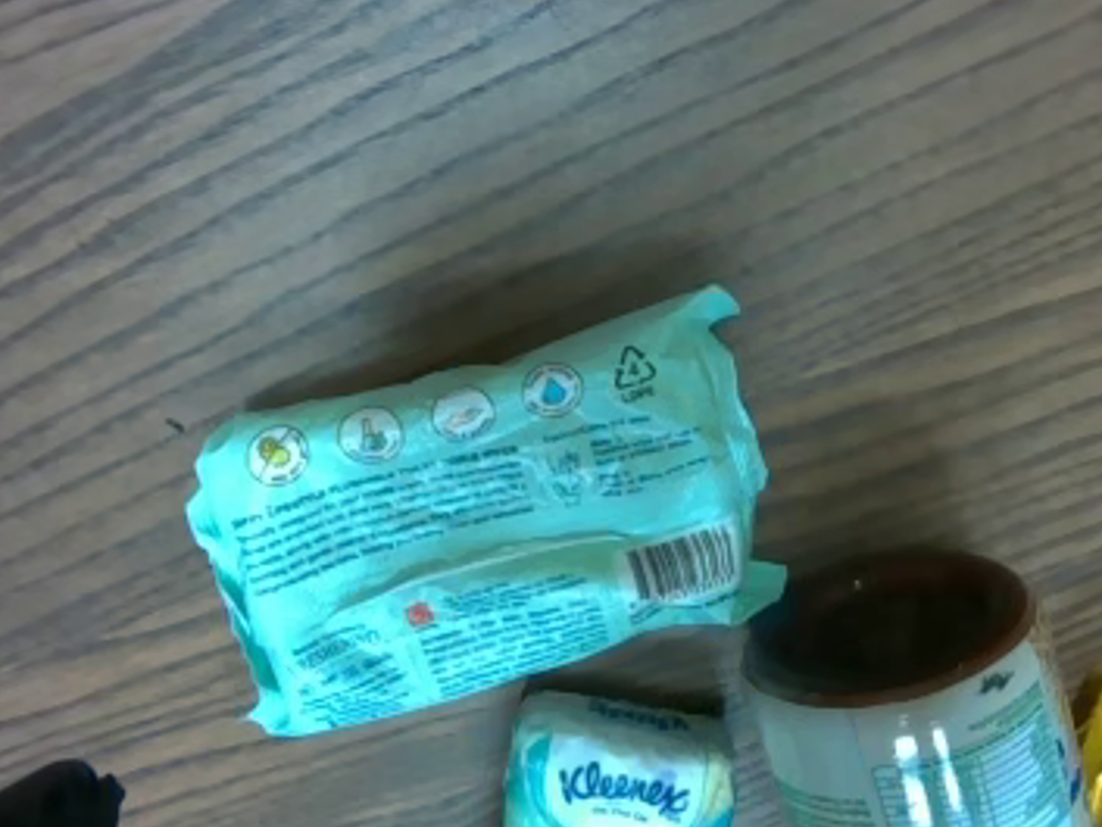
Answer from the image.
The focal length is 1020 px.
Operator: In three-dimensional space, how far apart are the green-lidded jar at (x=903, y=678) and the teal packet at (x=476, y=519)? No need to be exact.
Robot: 9 cm
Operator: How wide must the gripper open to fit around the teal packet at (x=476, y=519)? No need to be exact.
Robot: 7 cm
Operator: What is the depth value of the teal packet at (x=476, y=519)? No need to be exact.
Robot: 22 cm
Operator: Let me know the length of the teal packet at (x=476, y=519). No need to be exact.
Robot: 12 cm
